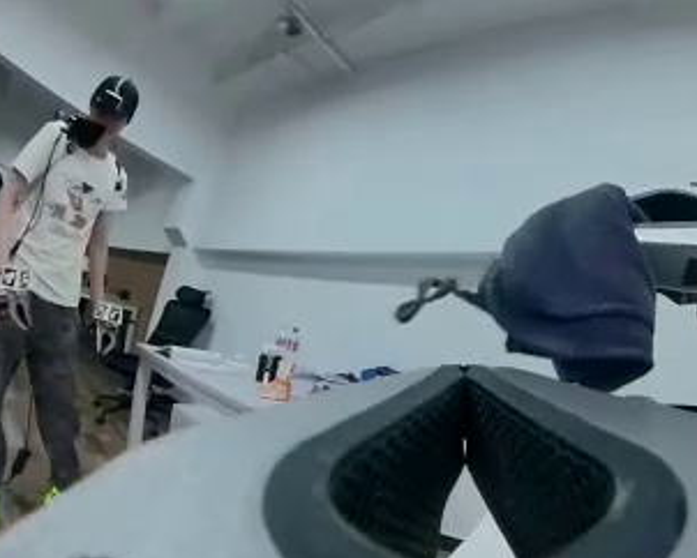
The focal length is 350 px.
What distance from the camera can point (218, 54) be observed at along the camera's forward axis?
3.20 meters

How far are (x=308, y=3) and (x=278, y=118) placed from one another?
3.734 ft

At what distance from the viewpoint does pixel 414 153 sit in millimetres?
2075

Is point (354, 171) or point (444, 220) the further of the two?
point (354, 171)

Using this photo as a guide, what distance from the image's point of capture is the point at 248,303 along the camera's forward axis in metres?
2.89

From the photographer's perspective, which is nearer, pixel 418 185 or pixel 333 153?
pixel 418 185

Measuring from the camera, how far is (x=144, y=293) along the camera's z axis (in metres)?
4.19

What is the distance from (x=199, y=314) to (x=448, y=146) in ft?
8.08

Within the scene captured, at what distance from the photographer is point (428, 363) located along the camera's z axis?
1.82m

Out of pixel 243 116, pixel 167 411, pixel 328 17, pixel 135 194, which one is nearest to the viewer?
pixel 328 17

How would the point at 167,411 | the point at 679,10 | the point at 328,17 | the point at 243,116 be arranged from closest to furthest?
the point at 679,10 < the point at 328,17 < the point at 167,411 < the point at 243,116

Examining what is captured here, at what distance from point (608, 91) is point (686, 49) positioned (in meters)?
0.57

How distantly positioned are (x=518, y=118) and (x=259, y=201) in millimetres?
2183

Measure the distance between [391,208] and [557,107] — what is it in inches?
45.56

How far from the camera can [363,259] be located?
2.21 meters

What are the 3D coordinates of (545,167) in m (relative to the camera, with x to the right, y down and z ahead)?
(0.983, -0.550, 1.505)

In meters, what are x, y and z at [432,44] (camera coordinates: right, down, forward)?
(0.547, -1.753, 2.195)

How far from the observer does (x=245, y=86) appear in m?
3.41

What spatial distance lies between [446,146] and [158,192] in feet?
11.93

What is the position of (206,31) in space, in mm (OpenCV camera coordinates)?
(-1521, -2245, 2900)

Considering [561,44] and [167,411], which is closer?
[561,44]

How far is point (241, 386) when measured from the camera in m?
1.34

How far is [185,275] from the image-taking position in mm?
3589
